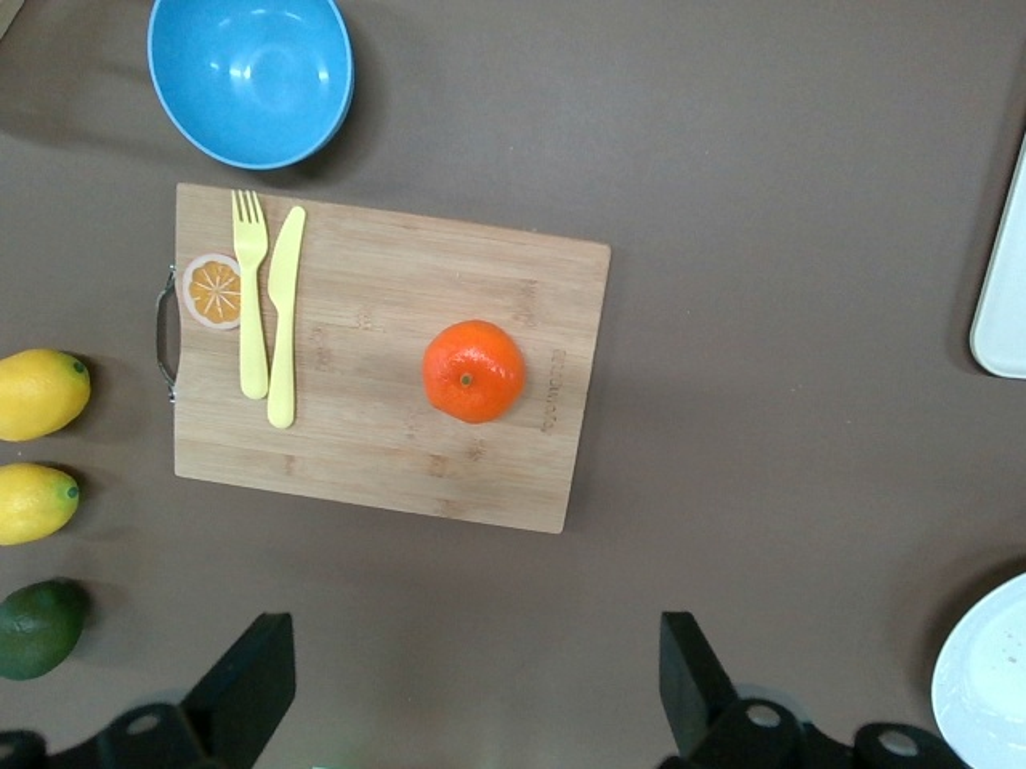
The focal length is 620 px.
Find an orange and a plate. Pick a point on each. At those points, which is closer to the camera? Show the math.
Orange: pixel (475, 372), depth ≈ 42.6 cm
Plate: pixel (978, 692), depth ≈ 54.2 cm
Depths: 42.6 < 54.2
Closer: orange
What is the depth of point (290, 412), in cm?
49.2
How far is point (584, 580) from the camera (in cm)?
53.3
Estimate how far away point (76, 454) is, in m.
0.518
